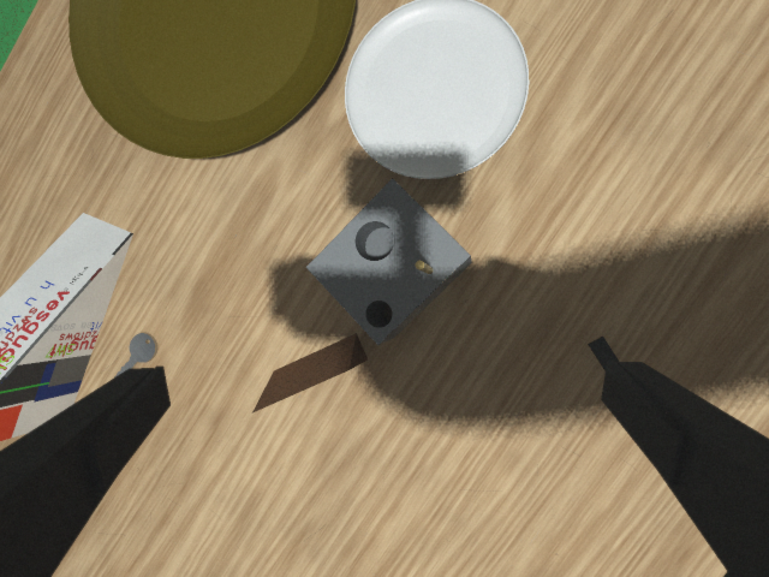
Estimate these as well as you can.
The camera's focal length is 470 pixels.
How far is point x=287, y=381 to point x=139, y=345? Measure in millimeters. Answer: 148
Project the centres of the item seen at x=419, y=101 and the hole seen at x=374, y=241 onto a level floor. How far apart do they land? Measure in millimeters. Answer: 122
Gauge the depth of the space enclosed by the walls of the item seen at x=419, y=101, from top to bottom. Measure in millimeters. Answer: 8
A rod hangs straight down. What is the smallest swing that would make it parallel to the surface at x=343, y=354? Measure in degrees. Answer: 22
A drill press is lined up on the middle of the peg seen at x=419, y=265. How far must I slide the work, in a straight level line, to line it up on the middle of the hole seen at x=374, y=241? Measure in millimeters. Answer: 40
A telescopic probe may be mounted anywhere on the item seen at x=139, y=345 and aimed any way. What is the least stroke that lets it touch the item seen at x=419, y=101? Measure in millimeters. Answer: 235
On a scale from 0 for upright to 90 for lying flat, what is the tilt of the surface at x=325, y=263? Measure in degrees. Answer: 90
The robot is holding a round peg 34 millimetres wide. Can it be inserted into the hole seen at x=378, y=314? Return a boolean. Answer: false
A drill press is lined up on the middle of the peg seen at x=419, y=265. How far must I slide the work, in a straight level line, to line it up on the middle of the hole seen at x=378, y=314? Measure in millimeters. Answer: 42
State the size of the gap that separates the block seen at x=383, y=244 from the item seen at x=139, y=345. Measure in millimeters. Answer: 165
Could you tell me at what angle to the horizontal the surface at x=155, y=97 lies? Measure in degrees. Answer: 2
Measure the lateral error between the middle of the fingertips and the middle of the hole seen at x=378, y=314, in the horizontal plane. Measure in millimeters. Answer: 41
